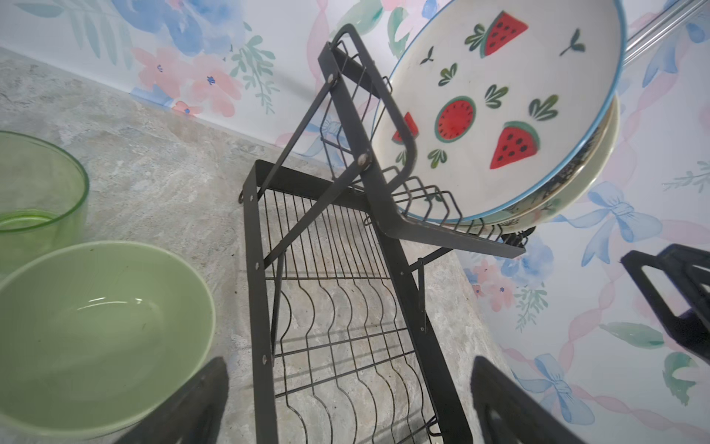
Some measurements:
The sideways correction needed to align the end effector with the green bowl @ x=107, y=309 is twenty centimetres left.
For the TCP to aim directly at the cream plate @ x=504, y=79, the required in-plane correction is thirteen centimetres right and ten centimetres up.
In the gripper's forward direction, the gap from the tips to the cream plate @ x=504, y=79 measures seventeen centimetres.
Measured along the approach axis, the fingertips are short of the green bowl @ x=107, y=309 by ten centimetres.
